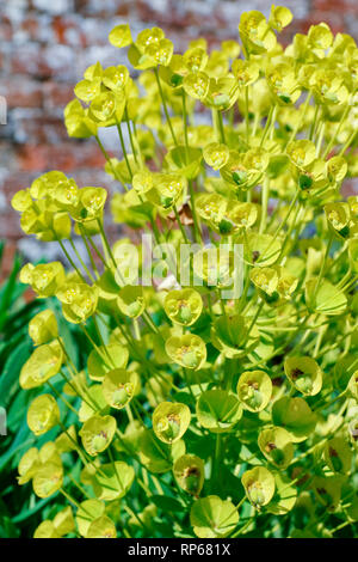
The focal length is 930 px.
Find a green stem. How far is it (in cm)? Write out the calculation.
Position in the image: (165, 105)
Edge pixels: (154, 68), (176, 145)
Apparent span = sqrt((176 - 154)^2 + (145 - 68)^2) = 80 px
True span ≈ 4.0 cm
Depth = focal length * true span / apparent span = 930 * 4.0 / 80 = 46.5 cm
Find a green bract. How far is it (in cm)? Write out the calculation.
Position in the image: (213, 517)
Edge pixels: (190, 517), (238, 517)
Apparent span = 238 - 190 = 48 px
True span ≈ 2.2 cm
Depth = focal length * true span / apparent span = 930 * 2.2 / 48 = 42.6 cm
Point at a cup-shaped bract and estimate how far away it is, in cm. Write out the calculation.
Position in the image: (42, 365)
Edge pixels: (22, 388), (59, 343)
Apparent span = sqrt((59 - 22)^2 + (388 - 343)^2) = 58 px
True span ≈ 2.8 cm
Depth = focal length * true span / apparent span = 930 * 2.8 / 58 = 44.9 cm
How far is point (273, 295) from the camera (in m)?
0.422
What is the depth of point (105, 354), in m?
0.470
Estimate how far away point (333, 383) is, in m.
0.454
